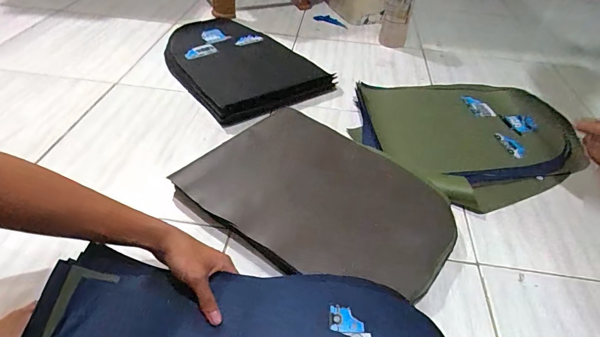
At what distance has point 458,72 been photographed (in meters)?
1.096

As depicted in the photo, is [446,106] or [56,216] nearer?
[56,216]

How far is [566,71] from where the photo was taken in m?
1.150

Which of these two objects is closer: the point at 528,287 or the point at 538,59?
the point at 528,287

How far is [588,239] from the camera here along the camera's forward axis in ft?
2.044

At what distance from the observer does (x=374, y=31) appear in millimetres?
1236

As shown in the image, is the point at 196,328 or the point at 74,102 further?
the point at 74,102

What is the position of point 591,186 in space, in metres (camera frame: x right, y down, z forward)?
(0.555, 0.034, 0.721)

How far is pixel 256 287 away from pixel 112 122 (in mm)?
540

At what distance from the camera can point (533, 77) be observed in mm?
1191

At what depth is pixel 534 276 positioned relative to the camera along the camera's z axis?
22.46 inches

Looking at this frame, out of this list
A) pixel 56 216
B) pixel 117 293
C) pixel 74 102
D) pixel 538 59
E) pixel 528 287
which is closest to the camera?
pixel 56 216

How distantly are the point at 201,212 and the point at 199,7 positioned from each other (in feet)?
3.368

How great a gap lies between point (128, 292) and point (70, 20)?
1.007m

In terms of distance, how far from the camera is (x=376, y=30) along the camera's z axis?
4.050 feet

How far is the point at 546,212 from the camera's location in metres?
0.663

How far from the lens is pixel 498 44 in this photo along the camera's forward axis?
4.452 feet

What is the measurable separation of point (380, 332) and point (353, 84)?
2.095 ft

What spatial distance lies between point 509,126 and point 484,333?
0.538m

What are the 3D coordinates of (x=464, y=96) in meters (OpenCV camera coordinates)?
(0.401, -0.176, 0.924)

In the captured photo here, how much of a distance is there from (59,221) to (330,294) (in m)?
0.338

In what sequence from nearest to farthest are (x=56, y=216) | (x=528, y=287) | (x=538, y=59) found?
1. (x=56, y=216)
2. (x=528, y=287)
3. (x=538, y=59)

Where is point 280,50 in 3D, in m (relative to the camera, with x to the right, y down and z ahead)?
(-0.054, -0.332, 1.064)
